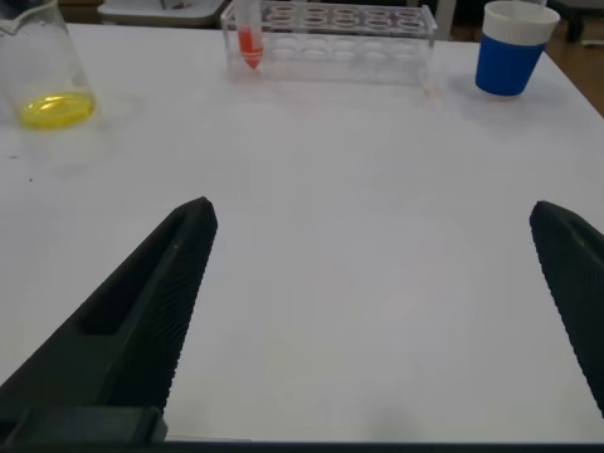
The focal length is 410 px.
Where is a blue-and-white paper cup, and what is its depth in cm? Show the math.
Position in the image: (520, 23)
Edge pixels: (481, 45), (541, 52)
Size in pixels = √((541 - 481)² + (52 - 45)²) = 60 px
True size ≈ 6.5 cm
Distance from the camera = focal length · true size / size in pixels = 410 · 6.5 / 60 = 44.4 cm
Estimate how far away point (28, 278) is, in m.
0.275
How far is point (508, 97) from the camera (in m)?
0.493
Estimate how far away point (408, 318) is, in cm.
26.5
